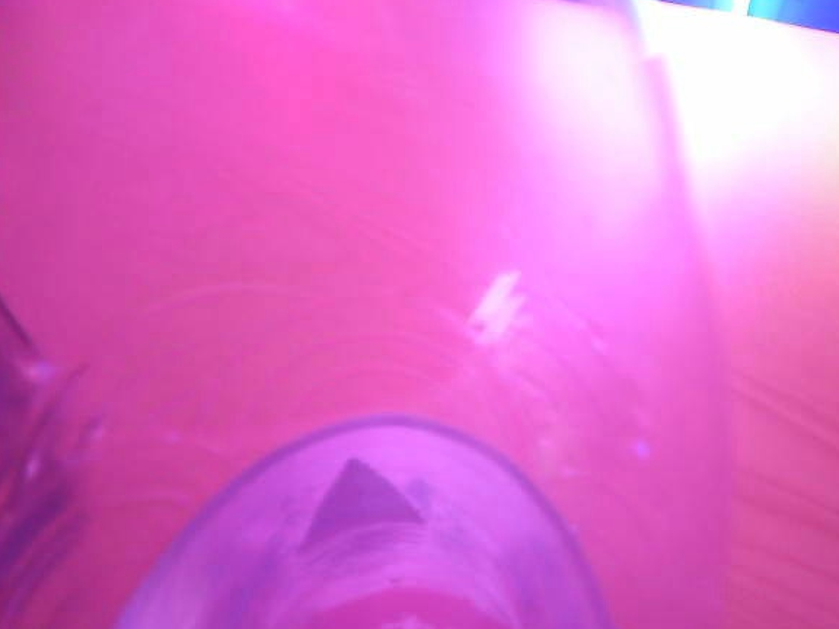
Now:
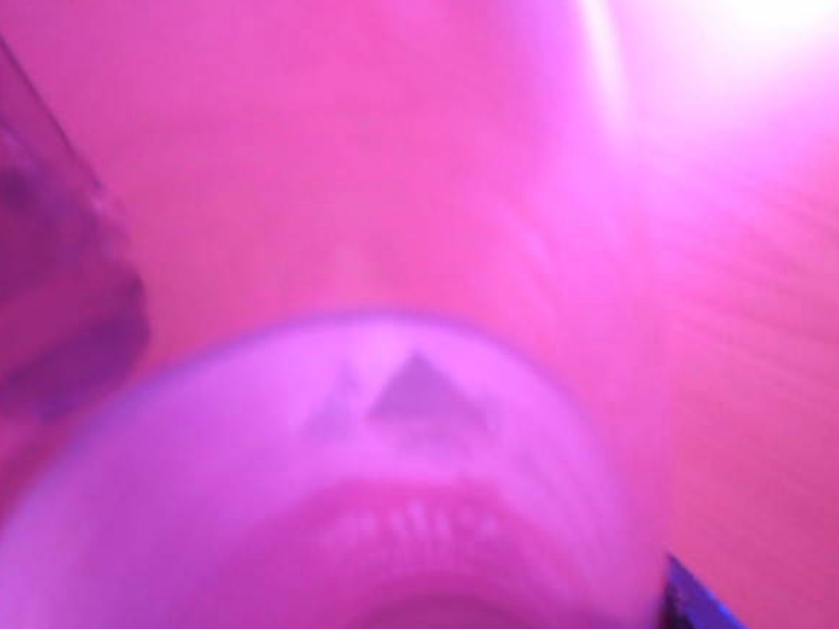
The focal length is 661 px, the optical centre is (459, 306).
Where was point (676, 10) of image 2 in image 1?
[584, 191]
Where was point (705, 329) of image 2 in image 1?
[618, 496]
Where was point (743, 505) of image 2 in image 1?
out of view
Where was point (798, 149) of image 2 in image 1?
[692, 320]
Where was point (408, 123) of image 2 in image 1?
[344, 293]
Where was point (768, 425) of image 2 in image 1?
[677, 594]
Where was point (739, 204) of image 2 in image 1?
[643, 372]
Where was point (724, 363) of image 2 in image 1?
[636, 530]
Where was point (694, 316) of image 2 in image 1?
[607, 483]
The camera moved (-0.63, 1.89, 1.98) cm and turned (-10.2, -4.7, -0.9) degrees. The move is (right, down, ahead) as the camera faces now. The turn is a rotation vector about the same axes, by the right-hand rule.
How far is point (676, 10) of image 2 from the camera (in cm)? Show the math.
Same point in image 1: (584, 191)
Lens distortion: small
Corrected for the turn = (584, 191) rotated by (10.2, 4.7, 0.9) degrees = (652, 63)
Disparity in y = 63 - 10 = 53 px
Pixels from centre = 63 - 306 = -243 px
Depth = (focal length * move down - pixels from centre * move ahead) / disparity = (661 * 1.89 - (-243) * 1.98) / 53 = (1249.29 - (-481.14)) / 53 = 1730.43 / 53 = 32.6 cm
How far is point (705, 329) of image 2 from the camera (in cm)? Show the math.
Same point in image 1: (618, 496)
Lens distortion: small
Corrected for the turn = (618, 496) rotated by (10.2, 4.7, 0.9) degrees = (668, 379)
Disparity in y = 379 - 329 = 50 px
Pixels from centre = 379 - 306 = 73 px
Depth = (focal length * move down - pixels from centre * move ahead) / disparity = (661 * 1.89 - 73 * 1.98) / 50 = (1249.29 - 144.54) / 50 = 1104.75 / 50 = 22.1 cm
